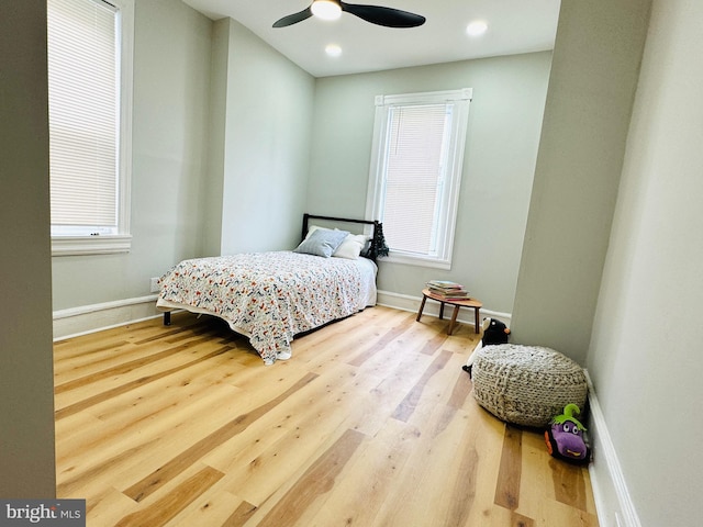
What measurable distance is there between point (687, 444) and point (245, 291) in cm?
236

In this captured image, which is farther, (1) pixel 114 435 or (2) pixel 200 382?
(2) pixel 200 382

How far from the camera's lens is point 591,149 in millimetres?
2025

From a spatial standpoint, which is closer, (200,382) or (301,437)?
(301,437)

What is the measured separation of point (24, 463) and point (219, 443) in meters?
0.99

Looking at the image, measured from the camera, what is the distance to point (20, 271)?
0.62 metres

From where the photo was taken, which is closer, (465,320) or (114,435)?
(114,435)

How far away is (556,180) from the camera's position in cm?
212

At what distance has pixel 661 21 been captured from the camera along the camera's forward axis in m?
1.63

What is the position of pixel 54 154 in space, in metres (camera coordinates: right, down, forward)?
(-2.07, -0.76, 2.42)

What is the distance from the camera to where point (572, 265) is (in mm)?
2109

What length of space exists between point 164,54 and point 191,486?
3.27m

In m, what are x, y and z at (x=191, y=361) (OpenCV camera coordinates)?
(-1.09, 0.67, 2.37)

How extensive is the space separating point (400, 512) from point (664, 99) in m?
1.94

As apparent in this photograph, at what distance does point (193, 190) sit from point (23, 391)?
10.1ft

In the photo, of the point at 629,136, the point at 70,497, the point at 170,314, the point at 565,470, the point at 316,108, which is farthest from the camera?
the point at 316,108

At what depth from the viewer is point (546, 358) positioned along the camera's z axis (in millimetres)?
1928

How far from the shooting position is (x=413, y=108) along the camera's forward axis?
13.1 ft

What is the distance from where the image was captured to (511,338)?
92.2 inches

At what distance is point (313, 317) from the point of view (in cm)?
299

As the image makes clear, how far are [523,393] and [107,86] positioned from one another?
11.5ft

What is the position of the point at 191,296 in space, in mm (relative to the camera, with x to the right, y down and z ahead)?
(-1285, 269, 2793)

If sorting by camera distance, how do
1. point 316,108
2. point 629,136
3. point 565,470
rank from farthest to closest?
point 316,108
point 629,136
point 565,470
